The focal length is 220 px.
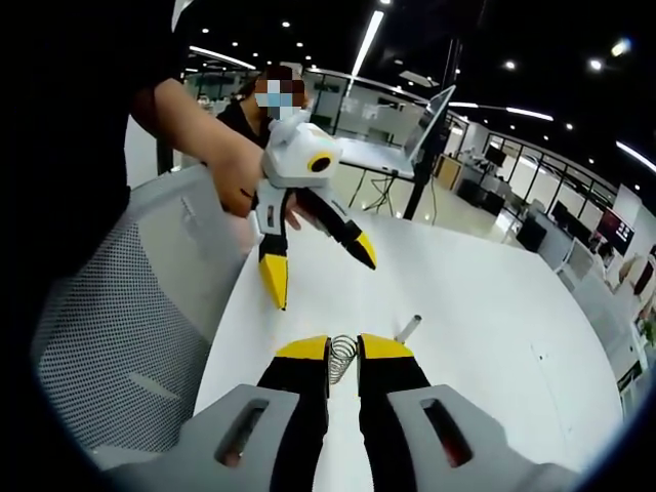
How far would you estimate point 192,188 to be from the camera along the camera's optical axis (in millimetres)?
231

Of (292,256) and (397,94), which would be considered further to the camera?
(397,94)

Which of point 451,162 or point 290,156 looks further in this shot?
point 451,162

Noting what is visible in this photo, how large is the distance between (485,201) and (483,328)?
517.1cm

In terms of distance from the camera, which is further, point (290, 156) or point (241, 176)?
point (241, 176)

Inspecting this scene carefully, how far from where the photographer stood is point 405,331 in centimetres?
25.2

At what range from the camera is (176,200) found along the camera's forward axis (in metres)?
0.206

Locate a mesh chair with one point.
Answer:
(114,328)

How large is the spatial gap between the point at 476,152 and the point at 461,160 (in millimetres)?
812

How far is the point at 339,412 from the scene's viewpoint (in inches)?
6.99

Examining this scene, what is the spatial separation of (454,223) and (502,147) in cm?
385.6

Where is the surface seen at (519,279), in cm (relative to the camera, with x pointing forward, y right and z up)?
(50.2, 57.6, -11.8)

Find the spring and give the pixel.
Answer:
(343, 359)

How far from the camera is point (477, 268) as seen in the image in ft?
1.617

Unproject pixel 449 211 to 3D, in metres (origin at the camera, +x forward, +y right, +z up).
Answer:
(3.477, 1.993, 0.543)

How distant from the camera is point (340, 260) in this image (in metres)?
0.395

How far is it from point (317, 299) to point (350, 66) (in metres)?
5.985

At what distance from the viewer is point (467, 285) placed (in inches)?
16.43

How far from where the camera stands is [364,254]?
0.270m
